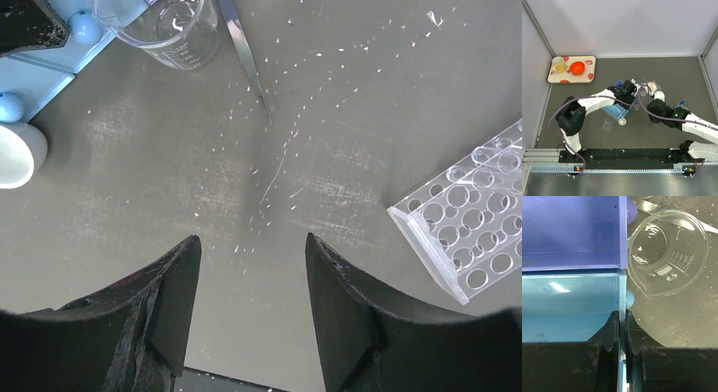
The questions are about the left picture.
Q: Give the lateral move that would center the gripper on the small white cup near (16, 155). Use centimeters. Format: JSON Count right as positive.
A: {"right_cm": -16.0}
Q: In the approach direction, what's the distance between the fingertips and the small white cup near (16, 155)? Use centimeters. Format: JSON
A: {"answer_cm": 7.9}
